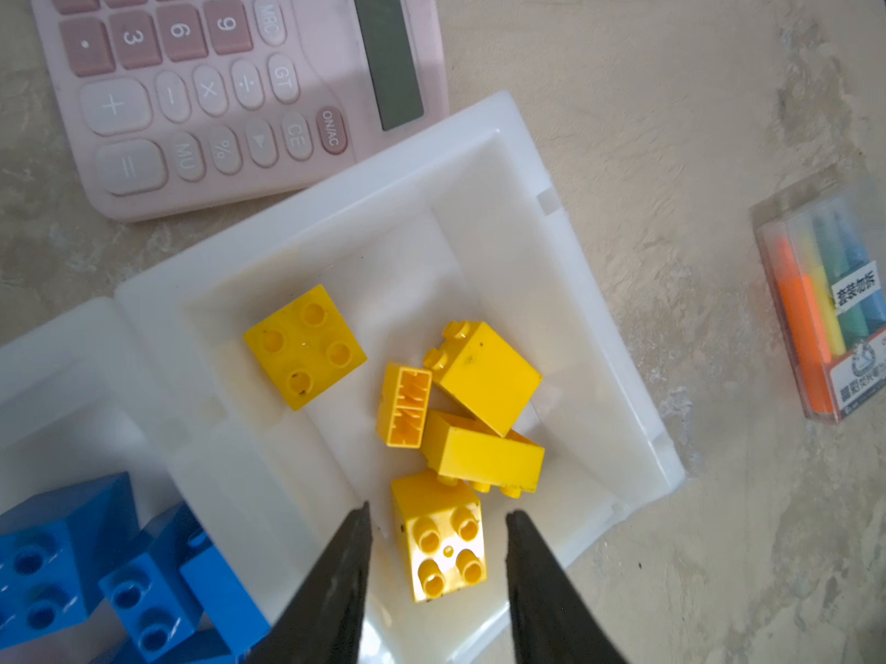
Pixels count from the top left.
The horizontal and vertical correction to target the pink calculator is 8.5 cm to the left and 9.3 cm up.
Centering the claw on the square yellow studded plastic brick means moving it 0.2 cm to the right and 5.1 cm down.
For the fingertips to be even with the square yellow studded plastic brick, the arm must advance 3.4 cm.
